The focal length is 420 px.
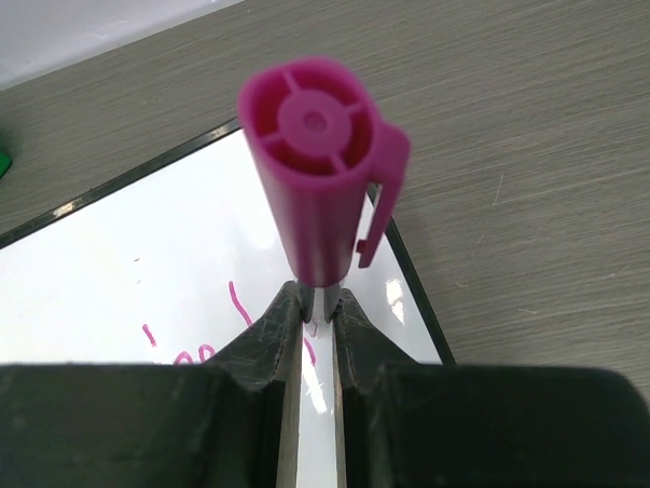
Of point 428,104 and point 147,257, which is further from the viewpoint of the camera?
point 428,104

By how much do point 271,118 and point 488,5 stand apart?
0.41 metres

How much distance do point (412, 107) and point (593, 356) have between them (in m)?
0.24

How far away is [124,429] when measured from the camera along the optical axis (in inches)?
1.24

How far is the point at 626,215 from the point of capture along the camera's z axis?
0.962 feet

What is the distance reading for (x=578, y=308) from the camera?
0.28 metres

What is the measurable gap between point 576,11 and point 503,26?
58 millimetres

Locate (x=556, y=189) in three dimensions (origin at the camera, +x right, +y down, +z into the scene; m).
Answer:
(0.173, -0.041, 0.313)

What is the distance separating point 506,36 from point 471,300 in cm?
24.1

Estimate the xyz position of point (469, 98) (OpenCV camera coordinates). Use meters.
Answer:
(0.124, -0.124, 0.360)

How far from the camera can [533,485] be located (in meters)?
0.03

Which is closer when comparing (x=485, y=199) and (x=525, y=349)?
(x=525, y=349)

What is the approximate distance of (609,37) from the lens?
34.3 cm

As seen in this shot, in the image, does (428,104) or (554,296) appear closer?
(554,296)

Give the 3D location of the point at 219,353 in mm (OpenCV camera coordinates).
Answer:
(-22, 23, 87)

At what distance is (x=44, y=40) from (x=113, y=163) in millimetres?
243

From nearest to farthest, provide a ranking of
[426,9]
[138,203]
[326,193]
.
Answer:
[326,193]
[138,203]
[426,9]

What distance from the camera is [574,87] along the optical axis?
1.105 ft

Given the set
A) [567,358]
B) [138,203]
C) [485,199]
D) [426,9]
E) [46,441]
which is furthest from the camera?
[426,9]

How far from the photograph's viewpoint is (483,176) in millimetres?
333

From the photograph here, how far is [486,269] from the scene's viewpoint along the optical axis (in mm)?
308

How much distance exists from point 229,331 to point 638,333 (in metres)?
0.26

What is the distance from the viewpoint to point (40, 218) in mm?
183
